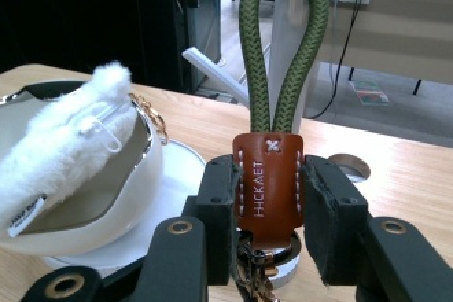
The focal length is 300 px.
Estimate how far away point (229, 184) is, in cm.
8.4
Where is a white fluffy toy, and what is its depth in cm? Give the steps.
Position in the image: (78, 132)
Edges: (26, 132), (74, 191)
Size in the image = sqrt((74 - 26)^2 + (191 - 132)^2) = 76 px
True size: about 3.7 cm
Distance = focal length * true size / size in the image = 300 * 3.7 / 76 = 14.6 cm
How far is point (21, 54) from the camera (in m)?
1.046
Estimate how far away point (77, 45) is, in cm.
125.4
